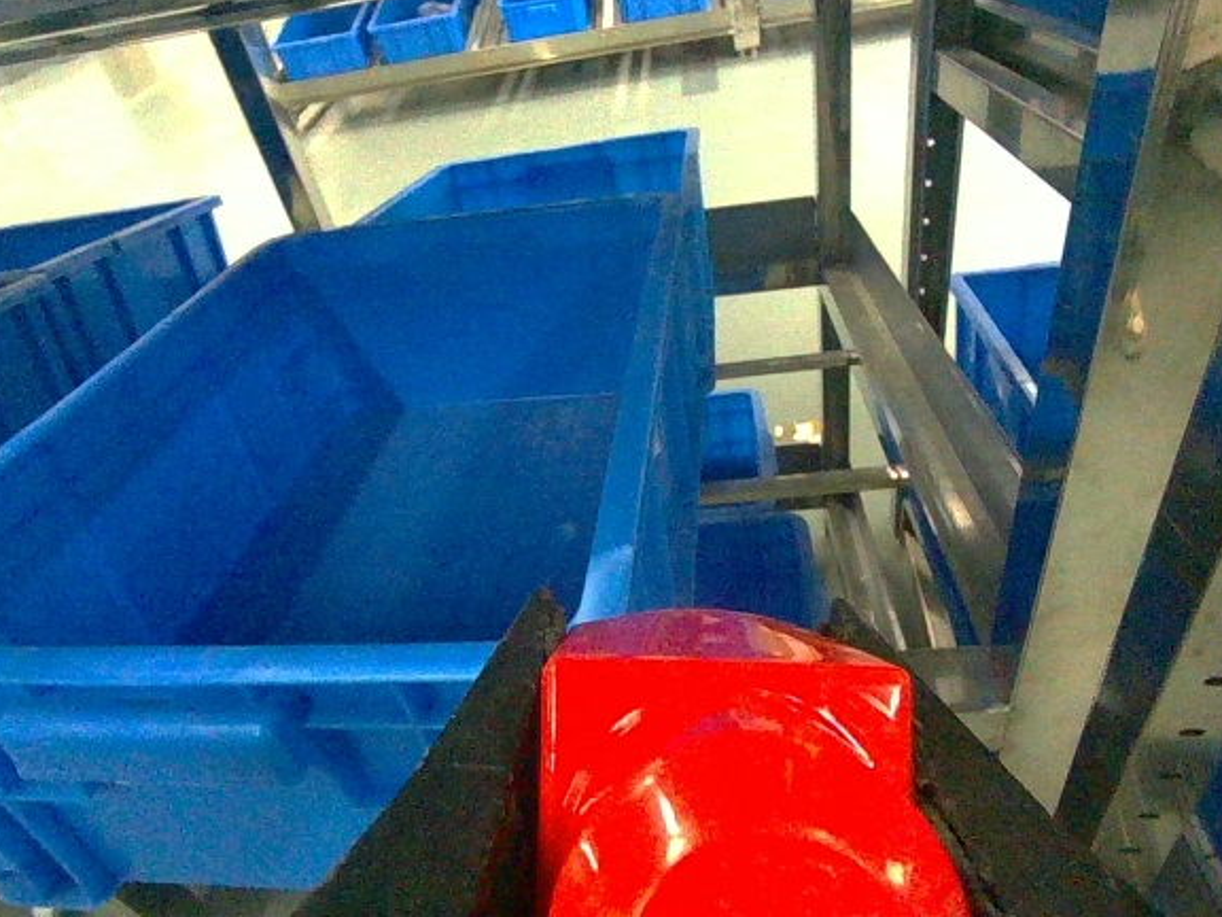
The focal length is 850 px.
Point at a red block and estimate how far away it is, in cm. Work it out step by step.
Location: (737, 780)
Edge pixels: (539, 763), (913, 763)
Span in the image = 913 - 539 = 374 px
True span: about 3.0 cm
Depth = focal length * true span / span in the image = 850 * 3.0 / 374 = 6.8 cm
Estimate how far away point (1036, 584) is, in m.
0.371
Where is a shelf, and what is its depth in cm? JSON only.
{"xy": [1129, 387], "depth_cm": 28.1}
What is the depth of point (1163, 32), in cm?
21.7
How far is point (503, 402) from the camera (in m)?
0.710
